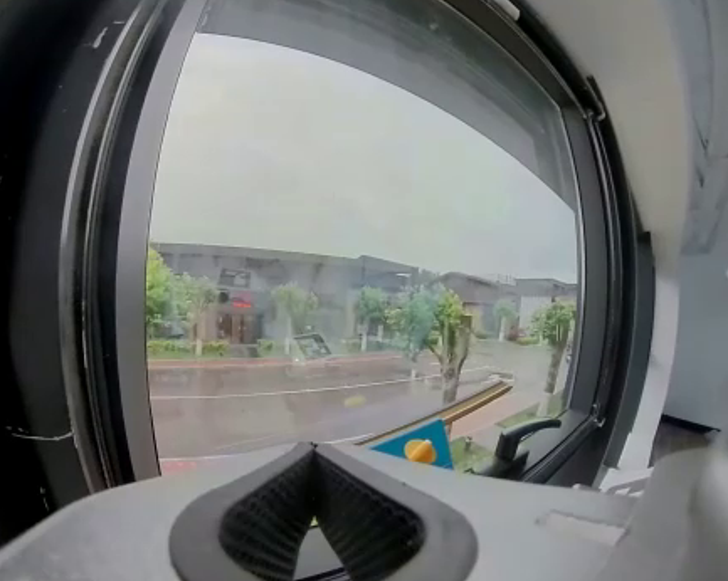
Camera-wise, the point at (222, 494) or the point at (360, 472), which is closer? Should be the point at (222, 494).
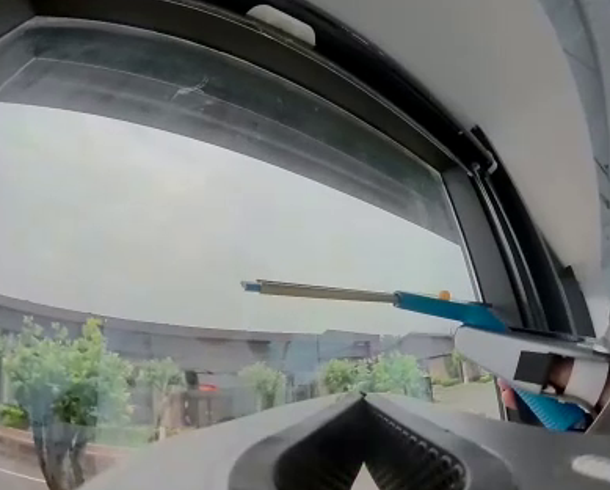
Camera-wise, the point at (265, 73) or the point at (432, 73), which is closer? Should be the point at (265, 73).
